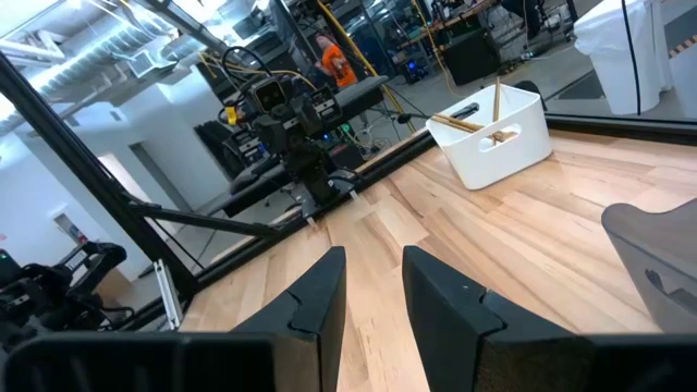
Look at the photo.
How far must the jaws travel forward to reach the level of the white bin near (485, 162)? 367 millimetres.
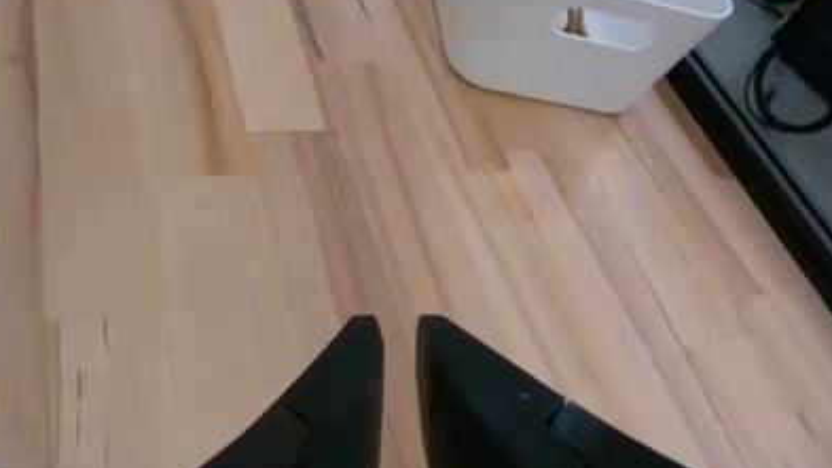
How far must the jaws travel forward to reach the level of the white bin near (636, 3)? 265 millimetres.
